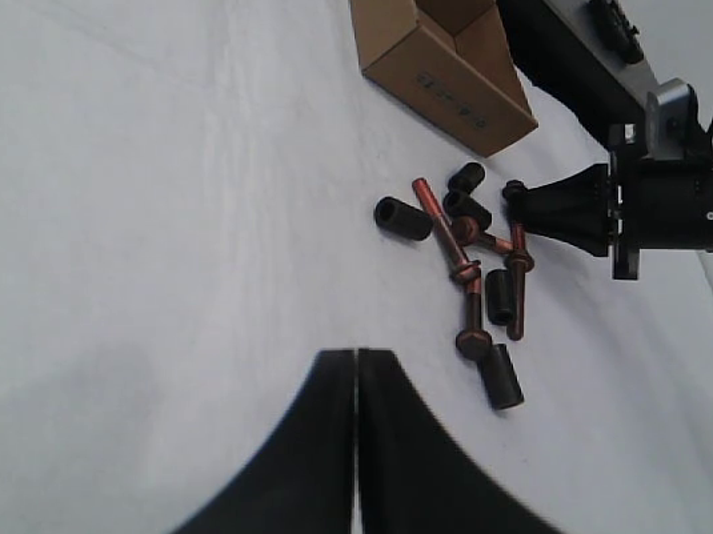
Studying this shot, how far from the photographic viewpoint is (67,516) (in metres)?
0.194

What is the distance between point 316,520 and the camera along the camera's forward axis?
6.9cm

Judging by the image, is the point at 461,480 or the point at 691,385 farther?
the point at 691,385

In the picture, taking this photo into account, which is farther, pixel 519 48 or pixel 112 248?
pixel 519 48

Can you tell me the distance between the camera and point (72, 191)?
23.8 centimetres

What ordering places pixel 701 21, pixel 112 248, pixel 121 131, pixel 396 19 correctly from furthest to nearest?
1. pixel 701 21
2. pixel 396 19
3. pixel 121 131
4. pixel 112 248

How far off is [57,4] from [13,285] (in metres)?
0.131

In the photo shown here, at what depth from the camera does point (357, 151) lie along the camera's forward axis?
397 mm

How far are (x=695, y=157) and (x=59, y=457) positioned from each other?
39.1 cm

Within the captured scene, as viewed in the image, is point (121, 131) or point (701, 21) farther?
point (701, 21)

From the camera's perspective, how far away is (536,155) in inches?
24.98

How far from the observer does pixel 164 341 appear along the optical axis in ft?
0.791

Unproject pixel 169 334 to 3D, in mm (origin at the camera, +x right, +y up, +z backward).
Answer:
(-68, -25, -244)

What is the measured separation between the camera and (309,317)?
0.304m

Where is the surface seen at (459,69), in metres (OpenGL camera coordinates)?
(0.070, 0.135, -0.444)

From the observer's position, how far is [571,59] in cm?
76.9

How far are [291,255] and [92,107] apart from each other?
0.108 metres

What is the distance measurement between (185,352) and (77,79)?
118 mm

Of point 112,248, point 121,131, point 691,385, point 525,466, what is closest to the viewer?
point 112,248

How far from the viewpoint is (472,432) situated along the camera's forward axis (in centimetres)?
36.0

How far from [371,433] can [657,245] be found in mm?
385

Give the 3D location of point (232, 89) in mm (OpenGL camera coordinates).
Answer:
(-63, 91, -331)

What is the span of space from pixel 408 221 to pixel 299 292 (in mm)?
102
